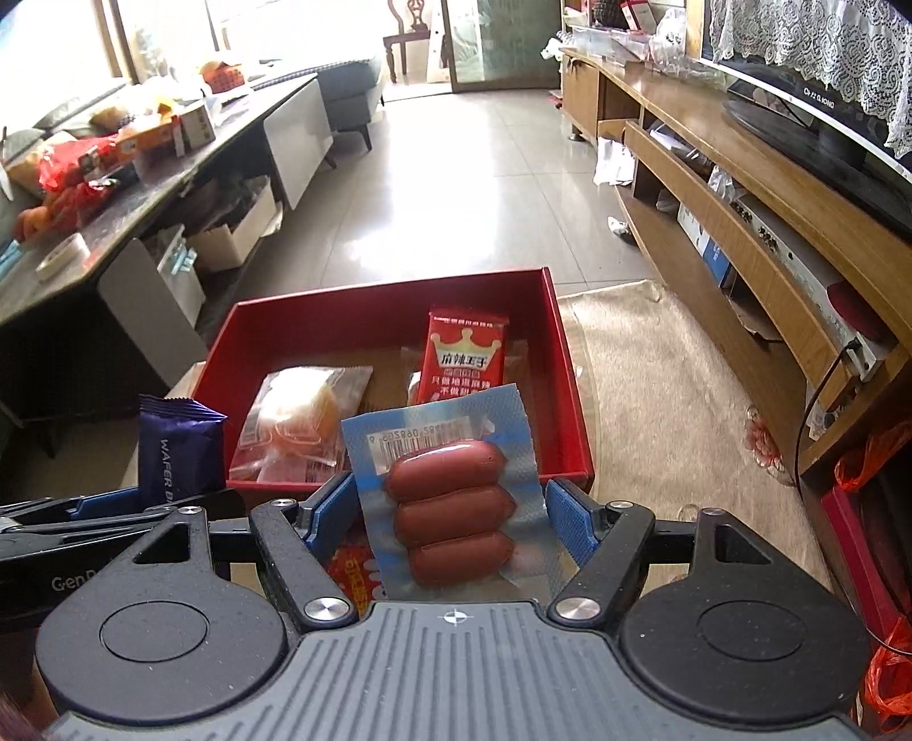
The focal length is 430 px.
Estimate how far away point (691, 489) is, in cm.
26.3
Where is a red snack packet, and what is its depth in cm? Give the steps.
Pixel: (463, 353)
Edges: (424, 355), (503, 362)
Size in the image = √((503 − 424)² + (362 − 355)²) = 79 px
True size ≈ 5.5 cm
Depth = focal length × true size / size in the image = 430 × 5.5 / 79 = 29.9 cm
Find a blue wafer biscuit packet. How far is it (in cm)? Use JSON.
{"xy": [182, 443], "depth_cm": 15.5}
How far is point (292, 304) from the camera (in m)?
0.345
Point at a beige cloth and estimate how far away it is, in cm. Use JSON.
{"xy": [663, 402], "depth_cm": 31.0}
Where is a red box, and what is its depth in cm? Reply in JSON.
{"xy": [267, 336], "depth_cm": 36.7}
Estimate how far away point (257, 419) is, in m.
0.266
